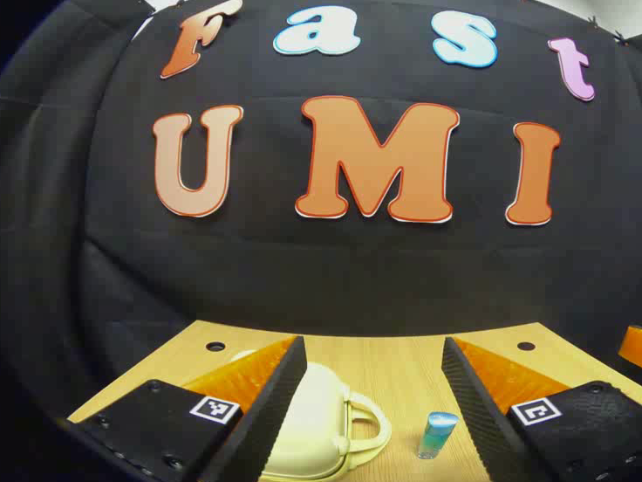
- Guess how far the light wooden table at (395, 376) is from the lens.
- 65.2 cm
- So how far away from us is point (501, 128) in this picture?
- 57.3 cm
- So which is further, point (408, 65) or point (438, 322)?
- point (438, 322)
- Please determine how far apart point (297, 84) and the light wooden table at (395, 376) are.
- 90.7 cm
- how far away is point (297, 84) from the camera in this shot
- 61.2 cm
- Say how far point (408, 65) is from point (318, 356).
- 95.5 cm
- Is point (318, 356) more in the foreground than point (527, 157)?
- no
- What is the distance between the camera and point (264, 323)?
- 81.4 cm
